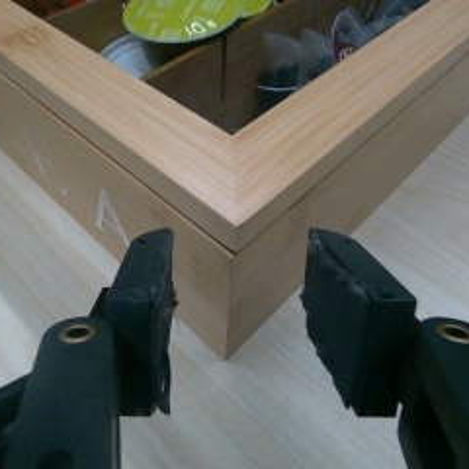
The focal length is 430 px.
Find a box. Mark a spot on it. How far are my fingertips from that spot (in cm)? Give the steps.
Where the fingertips would meet: pixel (236, 258), depth ≈ 11.2 cm
Box: pixel (147, 165), depth ≈ 11.7 cm
Forward = object depth − fingertip depth = 11.7 − 11.2 = 0.5 cm
Right of the fingertips ≈ -2.4 cm
Down from the fingertips ≈ -2.6 cm
Total distance = √(forward² + right² + down²) = √(0.5² + (-2.4)² + (-2.6)²) = 3.6 cm
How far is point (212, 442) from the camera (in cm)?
15.2
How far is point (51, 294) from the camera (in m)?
0.190
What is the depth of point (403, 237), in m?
0.207
